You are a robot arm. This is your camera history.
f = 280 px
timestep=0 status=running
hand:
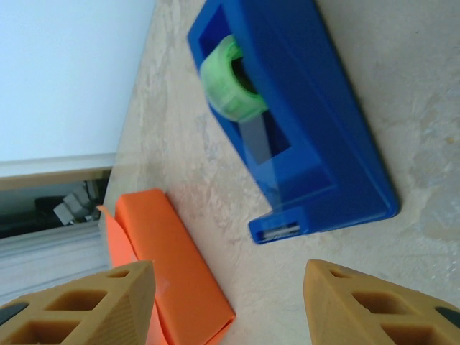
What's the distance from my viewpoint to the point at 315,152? About 13.6 cm.
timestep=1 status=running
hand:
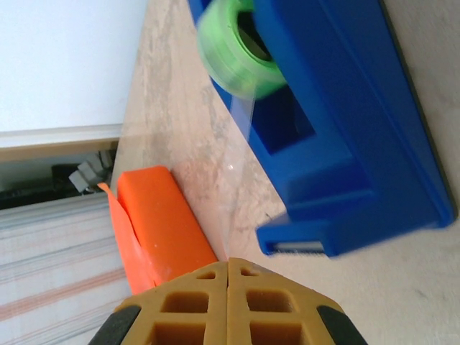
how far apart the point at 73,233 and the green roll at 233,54 About 92.7 cm.
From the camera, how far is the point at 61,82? About 53.4 cm.
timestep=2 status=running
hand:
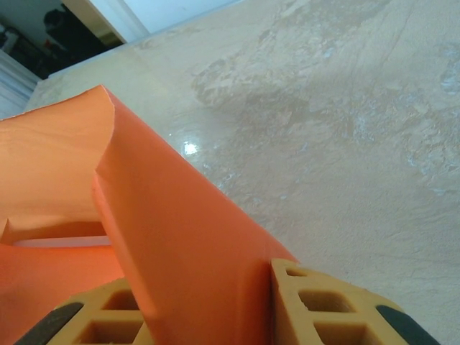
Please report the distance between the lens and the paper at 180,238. About 6.9 cm.
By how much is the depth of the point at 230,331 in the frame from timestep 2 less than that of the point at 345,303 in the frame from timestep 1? 10.7 cm.
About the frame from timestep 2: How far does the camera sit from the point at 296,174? About 25.8 cm.
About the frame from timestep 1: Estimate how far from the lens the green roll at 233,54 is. About 10.4 cm.
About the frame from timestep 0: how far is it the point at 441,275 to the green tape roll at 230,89 About 14.2 cm.
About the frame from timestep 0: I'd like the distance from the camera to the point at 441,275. About 14.2 cm.
